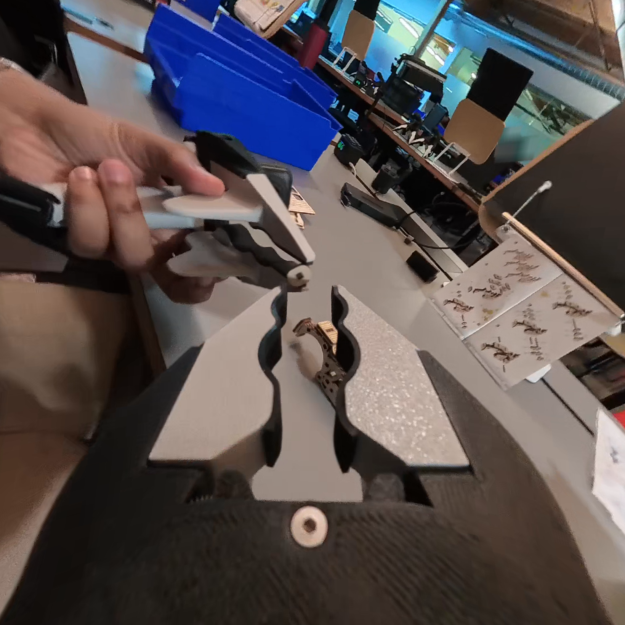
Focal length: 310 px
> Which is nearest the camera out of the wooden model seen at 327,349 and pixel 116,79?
the wooden model seen at 327,349
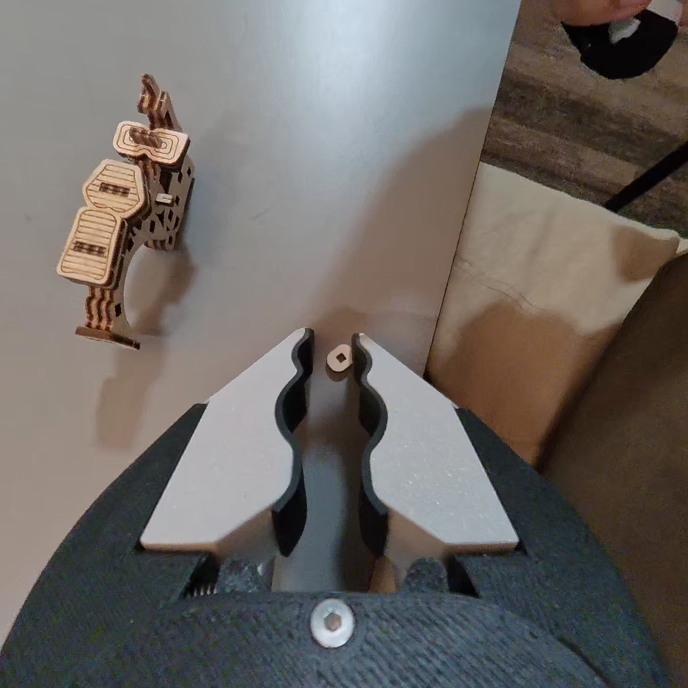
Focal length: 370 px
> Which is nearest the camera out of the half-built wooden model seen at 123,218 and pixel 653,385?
the half-built wooden model seen at 123,218
